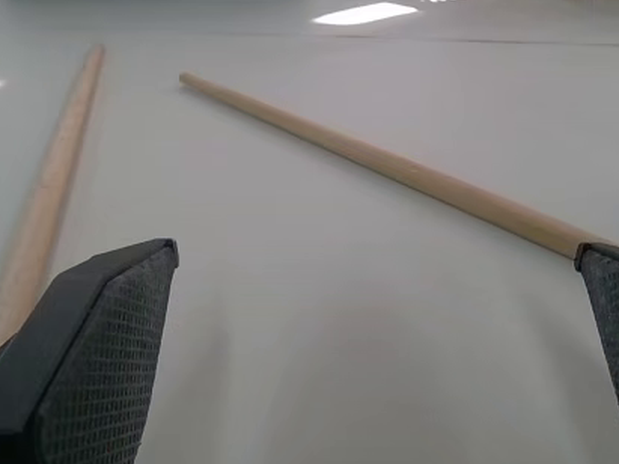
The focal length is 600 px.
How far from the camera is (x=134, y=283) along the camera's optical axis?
3.26 inches

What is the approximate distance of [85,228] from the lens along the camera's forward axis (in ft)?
0.531

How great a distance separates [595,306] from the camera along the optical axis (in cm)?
9.6

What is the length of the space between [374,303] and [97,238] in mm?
75

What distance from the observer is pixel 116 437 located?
0.075 metres

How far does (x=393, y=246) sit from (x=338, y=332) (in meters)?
0.035

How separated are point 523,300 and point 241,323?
6.6cm

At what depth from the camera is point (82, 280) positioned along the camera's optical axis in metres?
0.076

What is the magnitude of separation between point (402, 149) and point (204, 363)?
10.5cm

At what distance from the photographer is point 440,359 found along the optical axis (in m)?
0.127

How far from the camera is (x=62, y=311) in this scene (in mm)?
70

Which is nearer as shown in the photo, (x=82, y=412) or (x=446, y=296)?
(x=82, y=412)

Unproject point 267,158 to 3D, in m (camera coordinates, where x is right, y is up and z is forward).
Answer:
(-0.014, 0.024, 0.194)

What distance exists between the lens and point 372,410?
11.7 centimetres

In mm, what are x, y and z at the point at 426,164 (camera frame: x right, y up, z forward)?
(38, 22, 192)

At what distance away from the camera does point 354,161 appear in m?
0.193

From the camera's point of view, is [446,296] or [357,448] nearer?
[357,448]

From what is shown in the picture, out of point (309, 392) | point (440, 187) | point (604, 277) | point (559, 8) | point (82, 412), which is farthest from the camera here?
point (559, 8)

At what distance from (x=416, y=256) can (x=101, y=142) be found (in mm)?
115

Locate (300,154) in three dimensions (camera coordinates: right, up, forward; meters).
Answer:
(-0.003, 0.026, 0.197)

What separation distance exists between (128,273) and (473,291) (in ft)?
0.293

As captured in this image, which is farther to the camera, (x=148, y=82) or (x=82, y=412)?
(x=148, y=82)

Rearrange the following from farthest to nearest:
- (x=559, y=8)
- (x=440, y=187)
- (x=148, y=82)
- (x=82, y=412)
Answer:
(x=559, y=8), (x=148, y=82), (x=440, y=187), (x=82, y=412)
